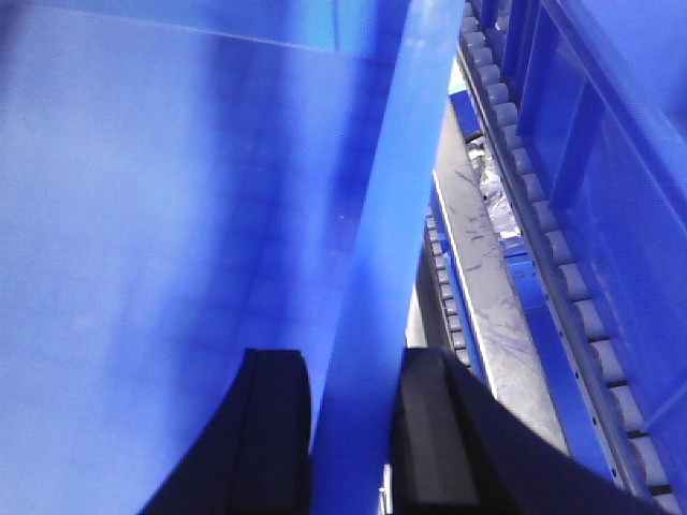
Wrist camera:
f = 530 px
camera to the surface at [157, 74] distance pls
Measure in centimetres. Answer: 32.0 centimetres.
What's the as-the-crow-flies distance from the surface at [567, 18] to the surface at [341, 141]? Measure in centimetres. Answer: 19.2 centimetres.
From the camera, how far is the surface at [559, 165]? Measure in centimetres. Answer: 40.9 centimetres.
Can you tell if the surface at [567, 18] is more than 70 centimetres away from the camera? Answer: No.
